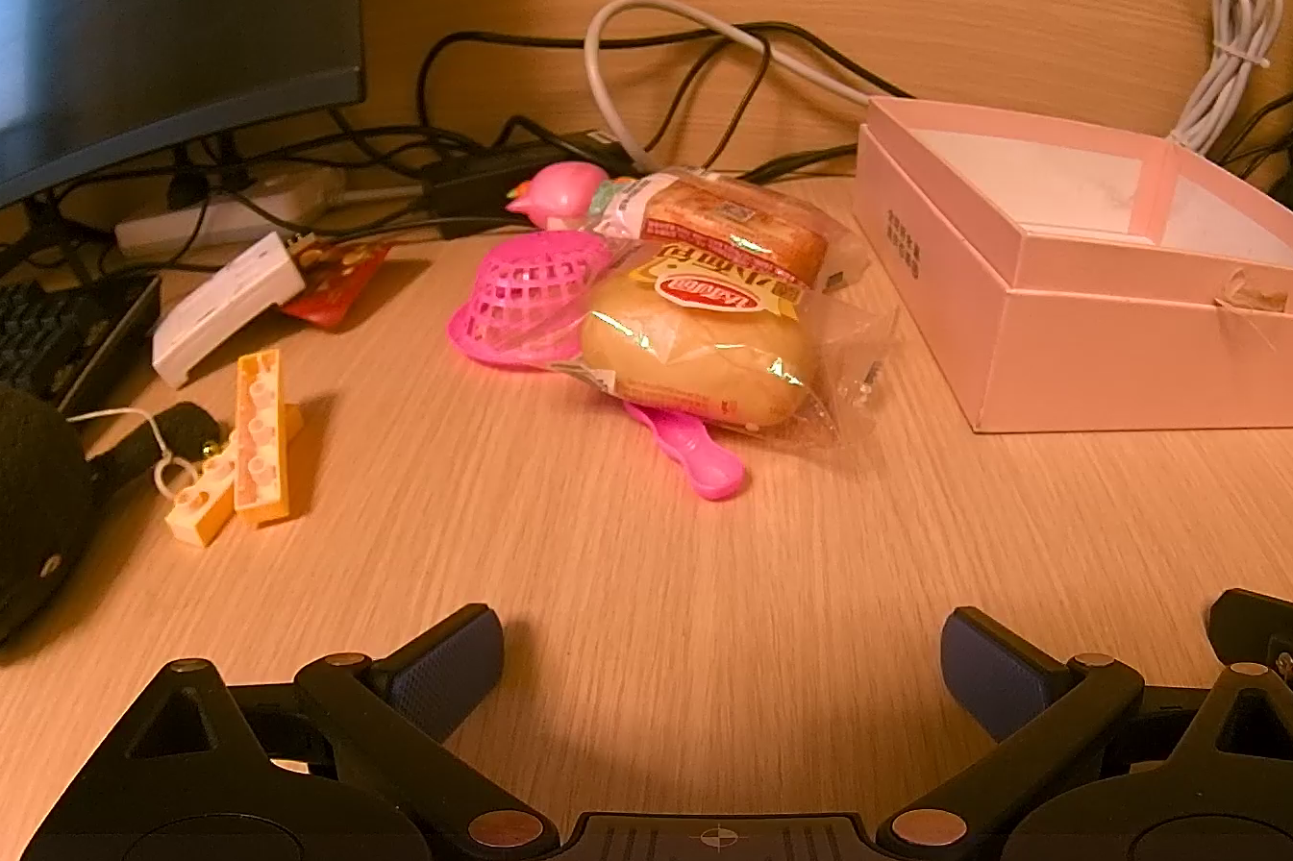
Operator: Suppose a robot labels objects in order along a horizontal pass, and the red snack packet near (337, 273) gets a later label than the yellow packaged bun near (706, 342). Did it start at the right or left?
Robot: Right
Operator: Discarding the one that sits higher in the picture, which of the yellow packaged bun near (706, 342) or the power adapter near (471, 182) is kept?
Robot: The yellow packaged bun
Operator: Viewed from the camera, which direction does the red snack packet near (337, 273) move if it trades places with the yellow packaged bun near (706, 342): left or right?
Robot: Right
